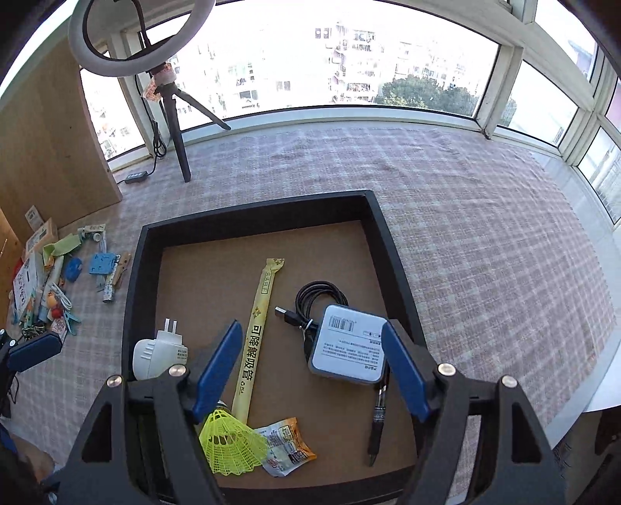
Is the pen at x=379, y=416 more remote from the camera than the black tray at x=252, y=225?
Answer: no
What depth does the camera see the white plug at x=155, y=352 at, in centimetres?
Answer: approximately 18.1 centimetres
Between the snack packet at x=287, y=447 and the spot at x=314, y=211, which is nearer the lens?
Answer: the snack packet at x=287, y=447
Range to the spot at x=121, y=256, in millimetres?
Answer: approximately 288 millimetres
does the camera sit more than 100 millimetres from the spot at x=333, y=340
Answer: yes
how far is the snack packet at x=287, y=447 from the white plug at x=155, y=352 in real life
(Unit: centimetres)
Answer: approximately 15.6 centimetres
